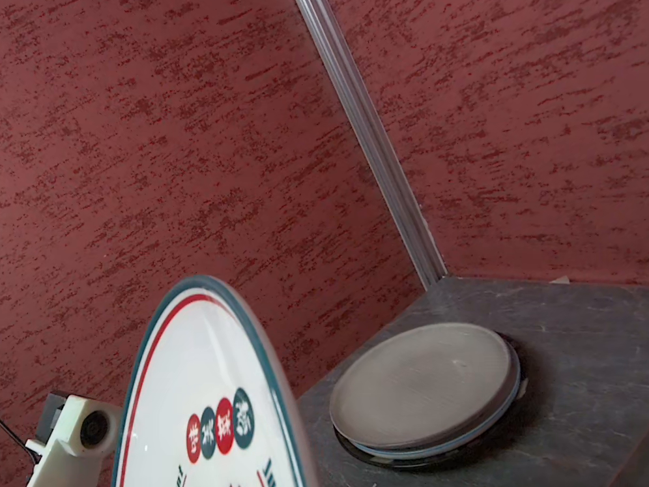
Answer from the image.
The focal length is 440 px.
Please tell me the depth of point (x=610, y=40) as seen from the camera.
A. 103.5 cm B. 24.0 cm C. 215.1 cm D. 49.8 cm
D. 49.8 cm
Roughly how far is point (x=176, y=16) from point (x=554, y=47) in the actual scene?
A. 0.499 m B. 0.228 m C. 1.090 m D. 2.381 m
A. 0.499 m
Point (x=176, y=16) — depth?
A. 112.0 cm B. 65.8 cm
B. 65.8 cm
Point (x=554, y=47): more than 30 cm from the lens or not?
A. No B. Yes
B. Yes
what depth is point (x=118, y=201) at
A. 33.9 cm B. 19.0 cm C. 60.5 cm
C. 60.5 cm
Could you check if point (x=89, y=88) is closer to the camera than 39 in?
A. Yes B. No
A. Yes
